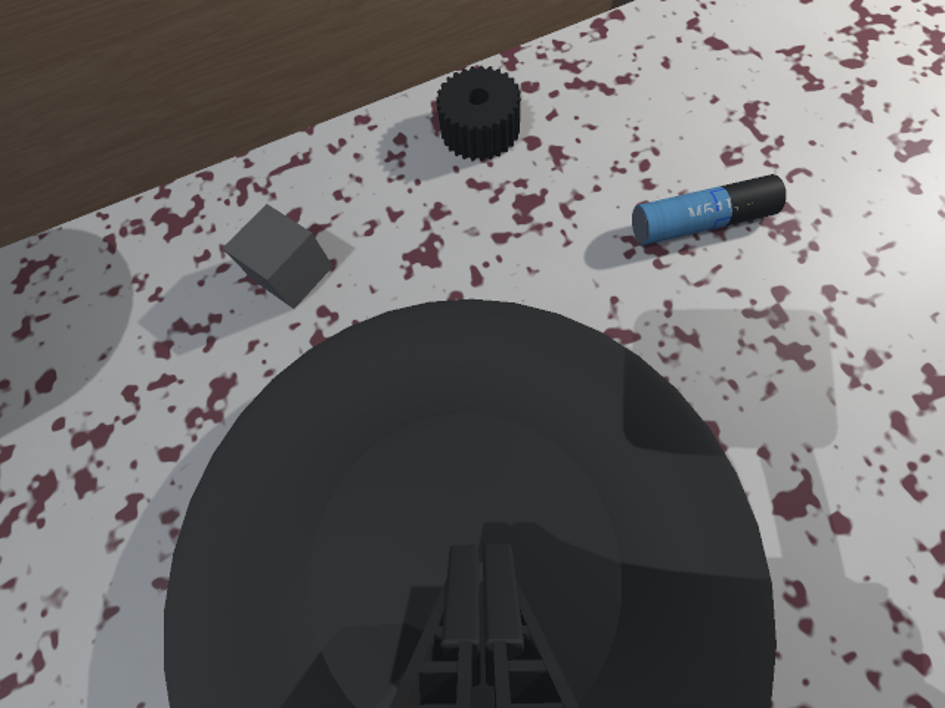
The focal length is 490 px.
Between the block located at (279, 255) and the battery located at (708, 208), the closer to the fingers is the block.
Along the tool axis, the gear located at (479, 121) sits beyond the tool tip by 3.3 in.
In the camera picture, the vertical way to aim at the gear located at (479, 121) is up.
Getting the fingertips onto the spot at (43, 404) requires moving 6.0 in to the left, 1.1 in up and 2.0 in forward.
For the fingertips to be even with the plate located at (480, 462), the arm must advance 1.1 in.
